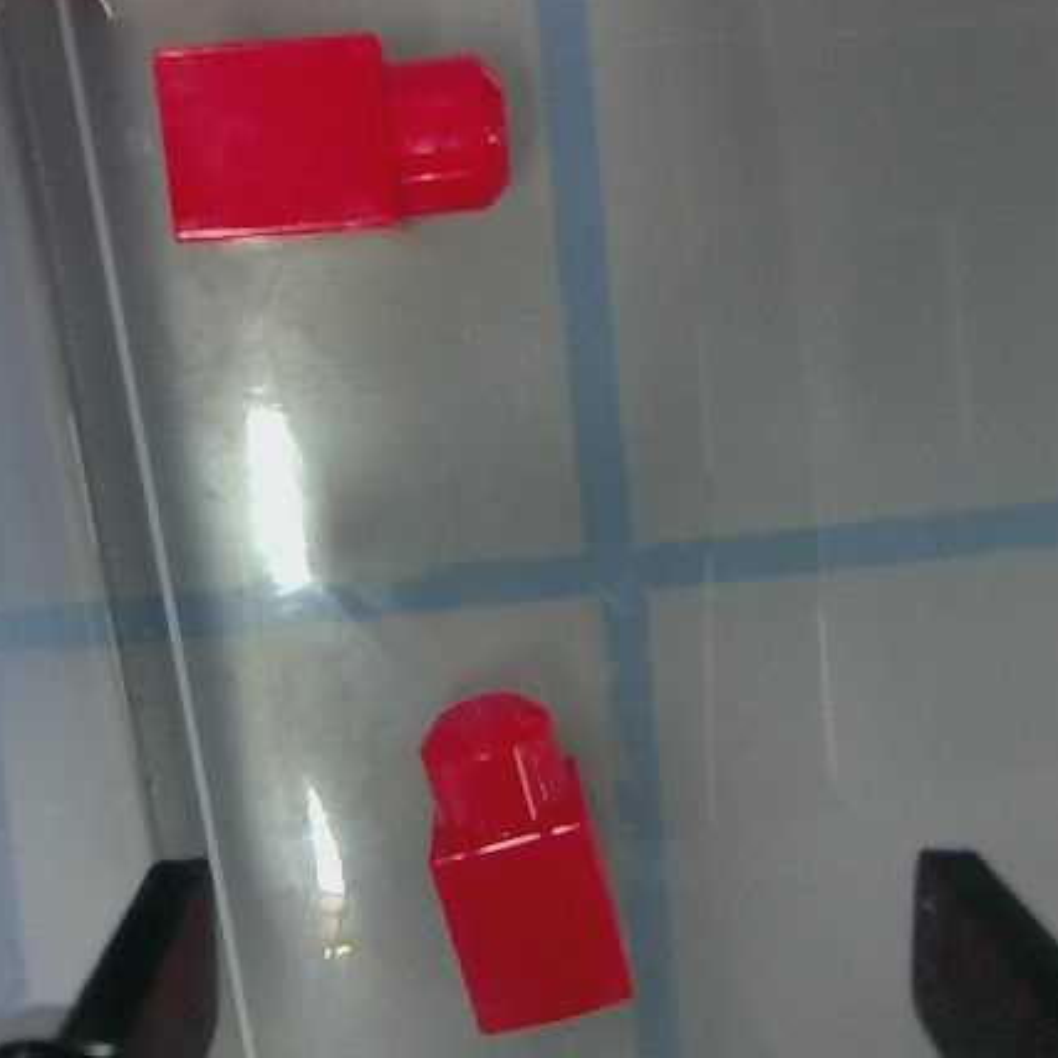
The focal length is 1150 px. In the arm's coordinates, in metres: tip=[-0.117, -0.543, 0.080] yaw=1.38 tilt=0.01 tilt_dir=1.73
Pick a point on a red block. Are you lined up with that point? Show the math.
Red block: at (514, 861)
Where the gripper would land: (532, 742)
Error right in the picture ≈ -0.004 m
Error up in the picture ≈ -0.019 m
Picture right, in the arm's axes = (cos(yaw), sin(yaw)) = (cos(1.38), sin(1.38)) = (0.190, 0.982)
Picture up, in the arm's axes = (-sin(yaw), cos(yaw)) = (-0.982, 0.190)
Move = error right × picture right + error up × picture up = -0.004 × (0.190, 0.982) + (-0.019) × (-0.982, 0.190) = (0.018, -0.008) m
Target = tip + move = (-0.117, -0.543) + (0.018, -0.008) = (-0.099, -0.551) m
Length of the move = √(0.018² + (-0.008)²) = 0.01970 m
Lined up (within 0.02 m)? 0.01970 < 0.02, so yes
